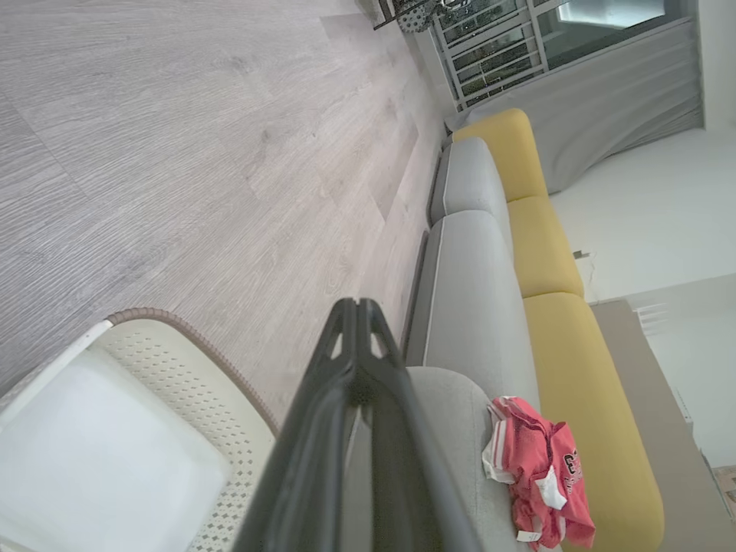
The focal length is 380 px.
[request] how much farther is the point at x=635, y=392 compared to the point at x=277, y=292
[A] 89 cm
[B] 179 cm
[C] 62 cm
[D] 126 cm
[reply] A
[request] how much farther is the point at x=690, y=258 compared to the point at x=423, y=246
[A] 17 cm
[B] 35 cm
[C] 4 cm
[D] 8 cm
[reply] B
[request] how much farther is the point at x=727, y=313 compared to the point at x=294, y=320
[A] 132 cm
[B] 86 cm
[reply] A
